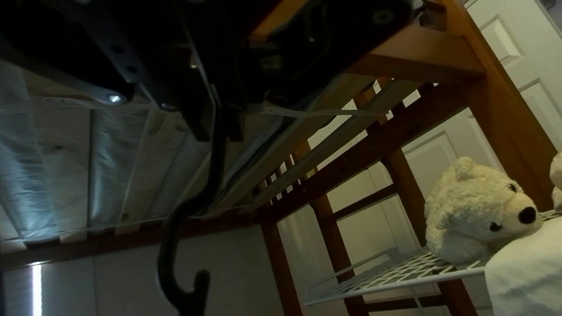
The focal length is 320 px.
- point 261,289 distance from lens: 1.318 m.
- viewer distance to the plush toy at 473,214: 0.285 m.
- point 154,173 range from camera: 0.727 m.
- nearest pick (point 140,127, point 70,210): Point 140,127.
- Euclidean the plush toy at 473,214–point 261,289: 1.169 m.
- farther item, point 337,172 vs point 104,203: Point 337,172.
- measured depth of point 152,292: 1.142 m.
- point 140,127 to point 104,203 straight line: 0.379 m.
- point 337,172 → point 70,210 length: 0.759 m.
